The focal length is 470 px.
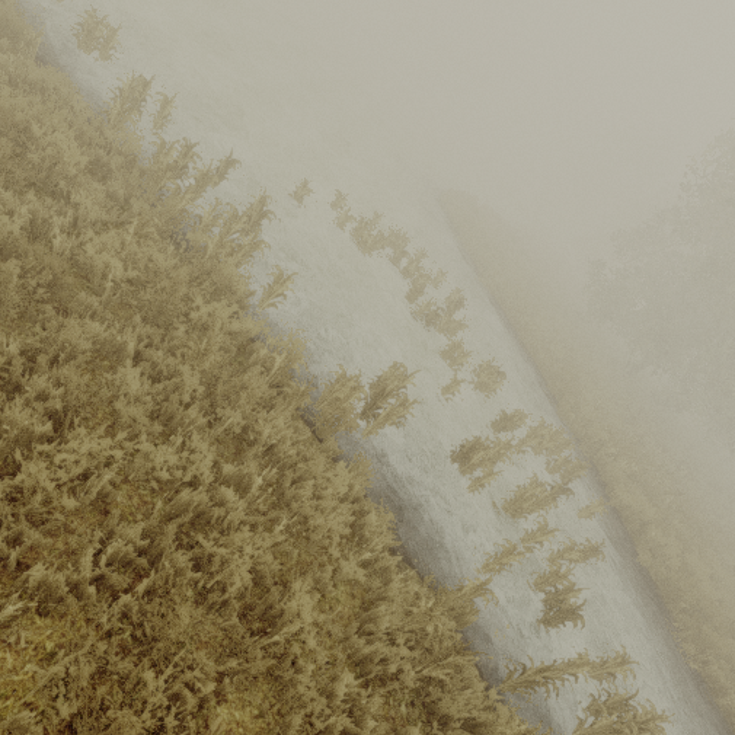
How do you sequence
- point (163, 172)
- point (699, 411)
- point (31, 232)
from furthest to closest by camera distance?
point (699, 411), point (163, 172), point (31, 232)

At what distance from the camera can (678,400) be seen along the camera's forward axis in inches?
1041

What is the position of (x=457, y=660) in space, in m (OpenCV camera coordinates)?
(0.81, 2.67, 4.13)

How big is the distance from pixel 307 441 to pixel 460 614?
2.75m

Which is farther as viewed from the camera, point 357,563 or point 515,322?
point 515,322

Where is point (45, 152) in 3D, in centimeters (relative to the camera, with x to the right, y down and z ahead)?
(-351, -233, 504)

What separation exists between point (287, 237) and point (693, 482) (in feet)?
64.5

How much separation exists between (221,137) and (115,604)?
10422mm

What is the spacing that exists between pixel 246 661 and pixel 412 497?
356 centimetres

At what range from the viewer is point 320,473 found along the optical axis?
16.5 ft

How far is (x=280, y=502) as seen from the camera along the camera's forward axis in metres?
4.80

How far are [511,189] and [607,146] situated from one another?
1239 centimetres

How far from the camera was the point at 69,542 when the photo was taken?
3250 millimetres

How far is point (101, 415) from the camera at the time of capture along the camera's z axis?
407cm

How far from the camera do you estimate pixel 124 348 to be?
446cm

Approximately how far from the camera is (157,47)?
1162 centimetres

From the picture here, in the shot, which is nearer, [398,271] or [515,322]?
[398,271]

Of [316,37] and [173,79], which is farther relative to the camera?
[316,37]

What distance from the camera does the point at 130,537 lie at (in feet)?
10.9

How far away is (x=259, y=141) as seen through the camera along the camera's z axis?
41.1 ft

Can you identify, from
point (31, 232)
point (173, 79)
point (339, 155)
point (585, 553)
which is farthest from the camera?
point (339, 155)

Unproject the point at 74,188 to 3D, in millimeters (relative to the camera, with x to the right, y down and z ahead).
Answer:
(-3345, -2025, 5276)

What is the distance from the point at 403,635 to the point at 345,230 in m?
10.5
